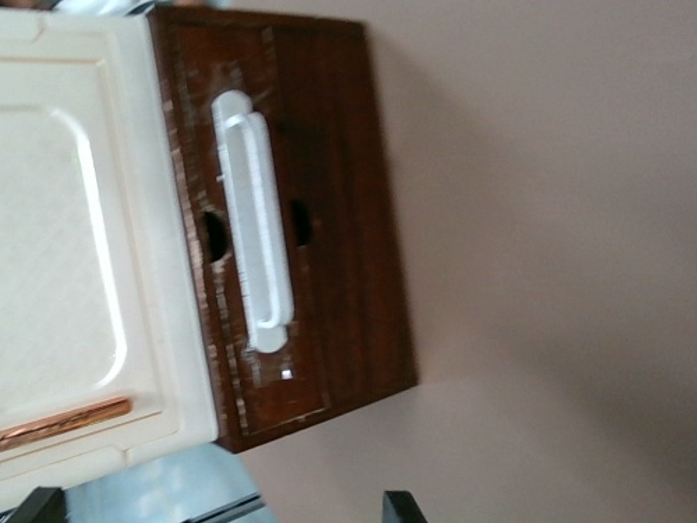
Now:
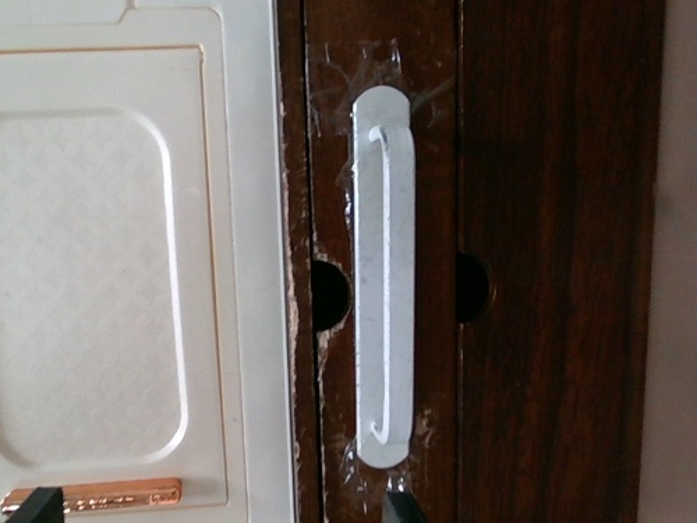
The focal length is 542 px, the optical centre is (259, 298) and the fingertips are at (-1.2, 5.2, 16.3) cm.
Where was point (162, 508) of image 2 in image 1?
[113, 425]
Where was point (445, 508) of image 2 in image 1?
[313, 376]
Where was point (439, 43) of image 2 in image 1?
[260, 65]
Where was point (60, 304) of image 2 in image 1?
[6, 266]
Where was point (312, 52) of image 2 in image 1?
[183, 68]
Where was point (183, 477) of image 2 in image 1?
[127, 395]
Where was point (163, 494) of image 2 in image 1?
[113, 411]
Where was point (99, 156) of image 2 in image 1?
[27, 143]
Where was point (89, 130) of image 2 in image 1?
[16, 122]
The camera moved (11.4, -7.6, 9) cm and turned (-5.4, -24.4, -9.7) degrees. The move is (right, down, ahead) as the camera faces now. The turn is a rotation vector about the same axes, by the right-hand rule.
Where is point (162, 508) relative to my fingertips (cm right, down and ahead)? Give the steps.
Same point in image 1: (113, 425)
Lens distortion: small
Without the rotation = (113, 425) rotated by (5.4, 24.4, 9.7) degrees = (333, 363)
Disparity in x = 333 - 162 = 171 px
Pixels from centre = 333 - 259 = 74 px
Depth = (focal length × move right - pixels from centre × move ahead) / disparity = (542 × 11.4 - 74 × 9) / 171 = (6178.8 - 666) / 171 = 5512.8 / 171 = 32.2 cm
Right of the camera = (x - centre x) × depth / focal length = (162 - 259) × 32.2 / 542 = -5.8 cm
Down from the camera = (y - centre y) × depth / focal length = (508 - 298) × 32.2 / 542 = 12.5 cm
From the fingertips = (right, down, depth) - fingertips = (-5.8, 12.5, 32.2) - (-1.2, 5.2, 16.3) = (-4.6, 7.3, 15.9) cm
Is that point where the fingertips would close? no
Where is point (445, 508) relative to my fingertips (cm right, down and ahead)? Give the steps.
Same point in image 1: (313, 376)
Lens distortion: small
Without the rotation = (313, 376) rotated by (5.4, 24.4, 9.7) degrees = (557, 362)
Disparity in y = 362 - 508 = -146 px
Pixels from centre = 362 - 298 = 64 px
Depth = (focal length × move down - pixels from centre × move ahead) / disparity = (542 × (-7.6) - 64 × 9) / (-146) = (-4119.2 - 576) / (-146) = -4695.2 / (-146) = 32.2 cm
Right of the camera = (x - centre x) × depth / focal length = (445 - 259) × 32.2 / 542 = 11.1 cm
Down from the camera = (y - centre y) × depth / focal length = (508 - 298) × 32.2 / 542 = 12.5 cm
From the fingertips = (right, down, depth) - fingertips = (11.1, 12.5, 32.2) - (-1.2, 5.2, 16.3) = (12.3, 7.3, 15.9) cm
Is that point where the fingertips would close? no
